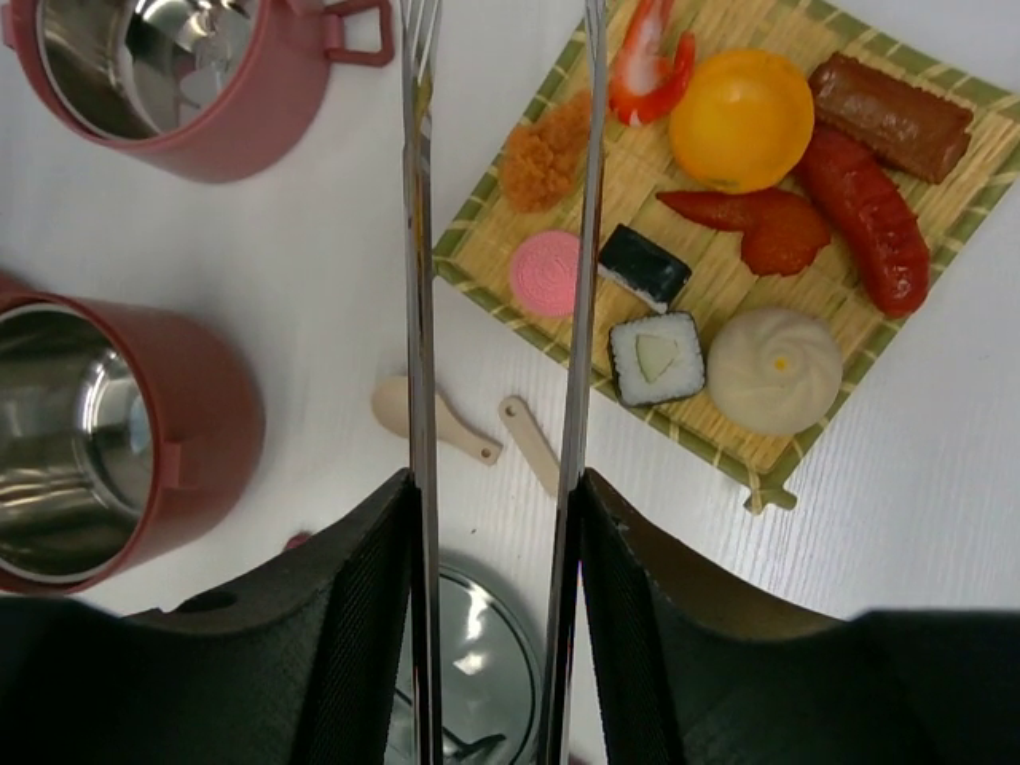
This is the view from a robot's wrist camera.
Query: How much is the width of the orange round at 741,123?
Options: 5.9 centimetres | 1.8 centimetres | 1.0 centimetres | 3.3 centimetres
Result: 5.9 centimetres
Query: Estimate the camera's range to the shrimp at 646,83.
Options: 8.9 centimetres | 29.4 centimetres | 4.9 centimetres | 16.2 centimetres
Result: 29.4 centimetres
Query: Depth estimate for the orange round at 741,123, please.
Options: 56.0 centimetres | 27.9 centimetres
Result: 27.9 centimetres
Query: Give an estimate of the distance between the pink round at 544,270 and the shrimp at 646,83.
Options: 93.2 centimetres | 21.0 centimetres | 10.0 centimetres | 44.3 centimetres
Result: 10.0 centimetres
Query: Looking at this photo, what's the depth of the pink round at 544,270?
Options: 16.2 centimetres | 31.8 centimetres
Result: 31.8 centimetres
